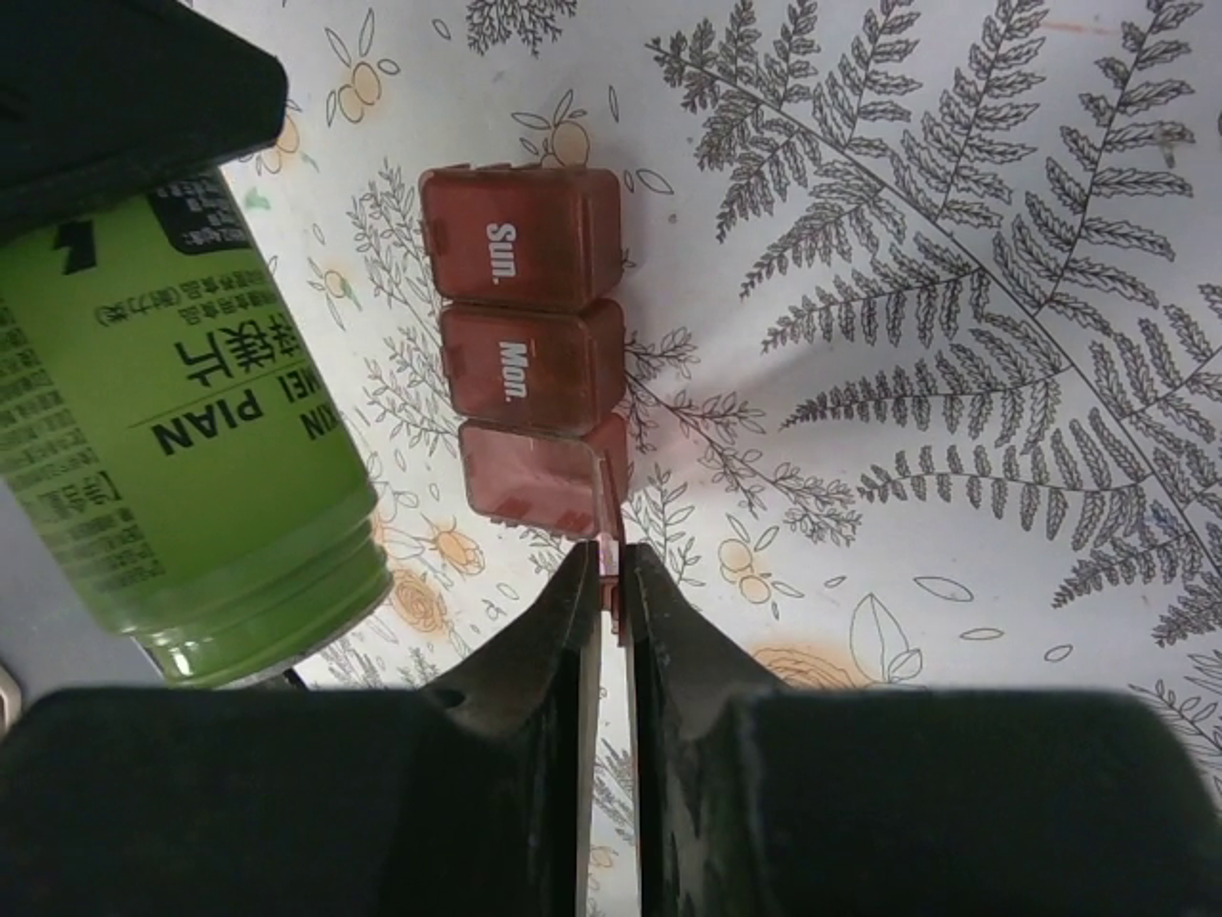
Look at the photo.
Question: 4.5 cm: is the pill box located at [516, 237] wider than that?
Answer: nope

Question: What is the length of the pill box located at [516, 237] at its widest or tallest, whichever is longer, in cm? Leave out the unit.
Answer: 4.3

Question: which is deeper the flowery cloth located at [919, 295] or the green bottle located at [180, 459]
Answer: flowery cloth

